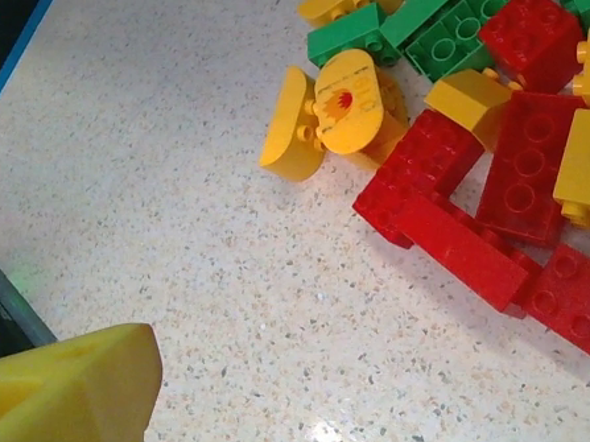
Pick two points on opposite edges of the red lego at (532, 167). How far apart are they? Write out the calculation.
Actual size ≈ 6.4 cm
Edge pixels: (514, 237), (552, 96)
Size in the image = √((552 − 514)² + (237 − 96)²) = 146 px
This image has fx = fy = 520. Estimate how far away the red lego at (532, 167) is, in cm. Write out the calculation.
Depth = focal length × actual size / size in the image = 520 × 6.4 / 146 = 22.8 cm
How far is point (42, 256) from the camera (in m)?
0.432
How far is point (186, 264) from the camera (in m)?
0.338
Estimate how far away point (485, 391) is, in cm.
21.9
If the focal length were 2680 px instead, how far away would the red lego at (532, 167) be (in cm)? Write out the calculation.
Depth = focal length × actual size / size in the image = 2680 × 6.4 / 146 = 117.5 cm
